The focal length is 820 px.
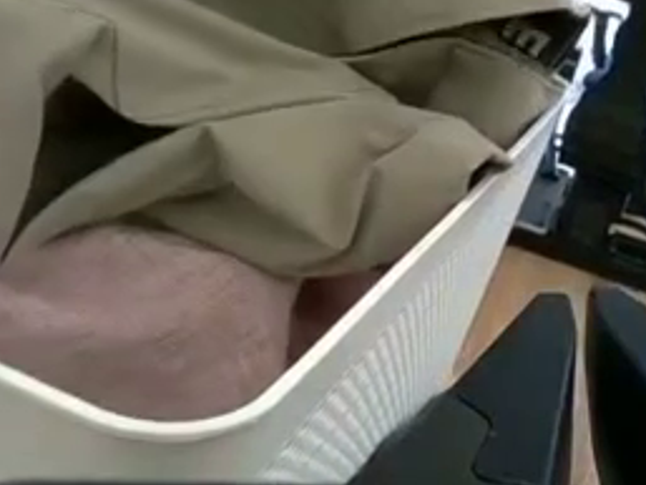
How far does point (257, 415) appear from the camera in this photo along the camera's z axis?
0.510ft

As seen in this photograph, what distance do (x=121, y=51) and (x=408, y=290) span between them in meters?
0.11

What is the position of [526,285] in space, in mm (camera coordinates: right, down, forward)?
(177, 38, 692)

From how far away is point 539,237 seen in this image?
0.75 m

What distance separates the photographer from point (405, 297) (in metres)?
0.22

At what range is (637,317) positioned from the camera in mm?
88

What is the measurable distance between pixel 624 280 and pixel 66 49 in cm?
60.7

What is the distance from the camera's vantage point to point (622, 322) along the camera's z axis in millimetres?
87

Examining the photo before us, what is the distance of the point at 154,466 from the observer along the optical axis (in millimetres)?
154

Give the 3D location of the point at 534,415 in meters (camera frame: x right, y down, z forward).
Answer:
(0.018, 0.015, 0.068)

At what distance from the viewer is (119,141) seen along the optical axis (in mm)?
268

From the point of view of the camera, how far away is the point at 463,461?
6.3 cm

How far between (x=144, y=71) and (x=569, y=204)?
0.56 m

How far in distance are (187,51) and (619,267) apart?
0.57m

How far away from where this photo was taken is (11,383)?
0.16 meters

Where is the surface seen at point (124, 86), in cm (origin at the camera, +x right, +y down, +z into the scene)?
(-5.8, -4.7, 25.6)
